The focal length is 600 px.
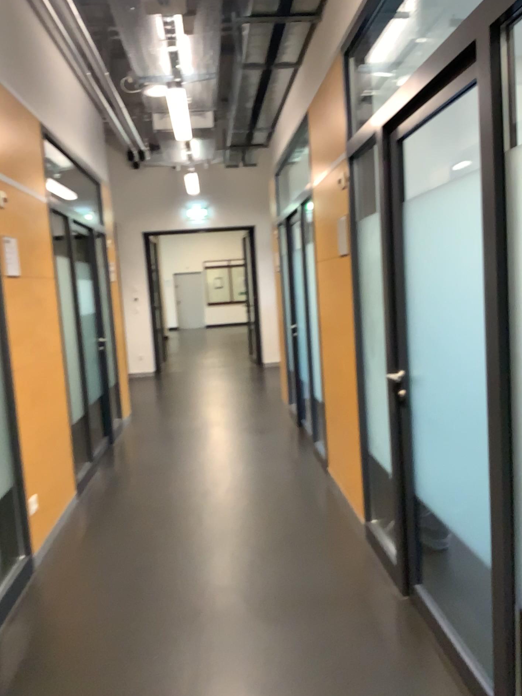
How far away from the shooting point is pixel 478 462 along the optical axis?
1.84 metres

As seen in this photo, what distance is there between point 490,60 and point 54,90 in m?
3.70

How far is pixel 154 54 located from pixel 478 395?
13.1 ft

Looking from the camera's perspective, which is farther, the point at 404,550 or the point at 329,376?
the point at 329,376

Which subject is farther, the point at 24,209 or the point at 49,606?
the point at 24,209

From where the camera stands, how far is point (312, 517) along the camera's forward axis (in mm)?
3624

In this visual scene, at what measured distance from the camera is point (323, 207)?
332cm

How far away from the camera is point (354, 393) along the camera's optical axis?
3.42 meters

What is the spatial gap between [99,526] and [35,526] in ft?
1.56

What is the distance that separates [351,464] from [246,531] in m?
0.73

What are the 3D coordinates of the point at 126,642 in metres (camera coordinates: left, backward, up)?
(0.55, -2.47, -1.22)

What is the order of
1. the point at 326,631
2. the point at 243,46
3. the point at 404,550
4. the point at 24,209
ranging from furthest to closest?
the point at 243,46
the point at 24,209
the point at 404,550
the point at 326,631

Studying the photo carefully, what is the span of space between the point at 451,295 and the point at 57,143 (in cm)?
356

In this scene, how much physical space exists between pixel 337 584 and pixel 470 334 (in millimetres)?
1565

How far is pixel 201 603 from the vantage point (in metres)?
2.73

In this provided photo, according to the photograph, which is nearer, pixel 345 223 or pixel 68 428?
pixel 345 223

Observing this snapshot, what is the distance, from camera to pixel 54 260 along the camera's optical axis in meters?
4.14

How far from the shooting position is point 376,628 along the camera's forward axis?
245cm

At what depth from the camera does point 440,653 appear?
227 cm

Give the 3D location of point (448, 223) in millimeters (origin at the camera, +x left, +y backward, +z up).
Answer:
(-616, -1954, 408)

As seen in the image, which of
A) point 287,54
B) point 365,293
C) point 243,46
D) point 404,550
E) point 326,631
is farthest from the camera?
point 243,46

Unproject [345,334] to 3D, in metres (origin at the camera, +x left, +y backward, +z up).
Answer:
(-0.48, -3.35, 0.07)

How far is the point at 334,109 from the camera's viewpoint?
3604 millimetres
